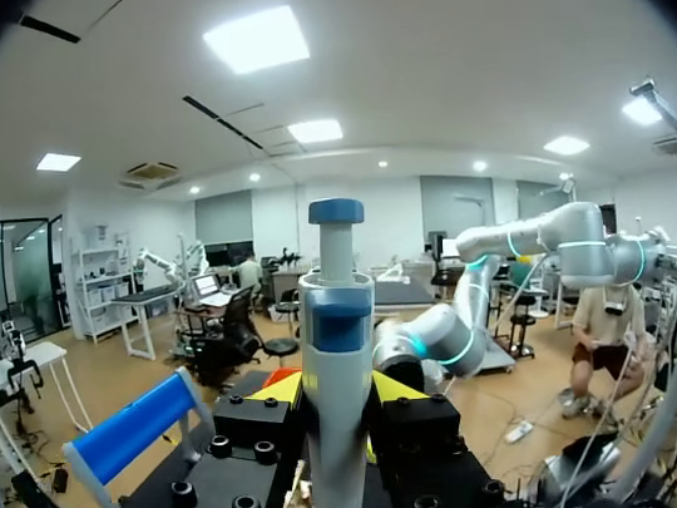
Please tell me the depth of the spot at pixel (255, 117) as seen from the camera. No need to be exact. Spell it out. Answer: two hundred fifty-one centimetres
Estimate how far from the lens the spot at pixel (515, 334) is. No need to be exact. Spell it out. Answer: two hundred seventy-eight centimetres
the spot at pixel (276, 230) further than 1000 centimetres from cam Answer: no
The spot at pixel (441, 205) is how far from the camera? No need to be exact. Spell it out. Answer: five hundred twenty-four centimetres
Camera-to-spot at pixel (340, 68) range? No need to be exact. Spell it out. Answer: one hundred seventy-eight centimetres
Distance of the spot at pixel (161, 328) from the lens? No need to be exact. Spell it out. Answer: three hundred sixty-two centimetres
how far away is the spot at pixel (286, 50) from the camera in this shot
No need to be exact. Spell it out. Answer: one hundred thirty-eight centimetres
